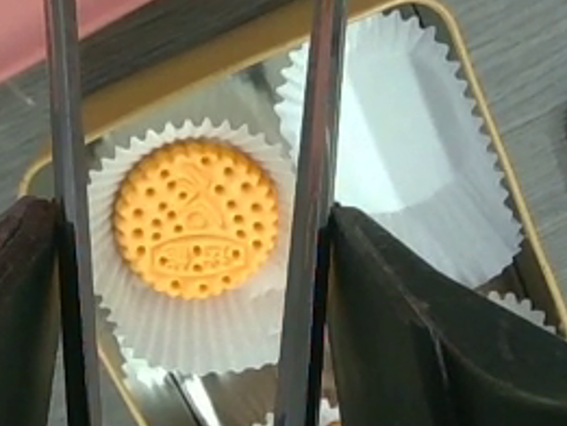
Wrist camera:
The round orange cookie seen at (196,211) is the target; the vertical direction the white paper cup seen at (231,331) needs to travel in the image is up.
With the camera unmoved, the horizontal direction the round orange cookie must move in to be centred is right.
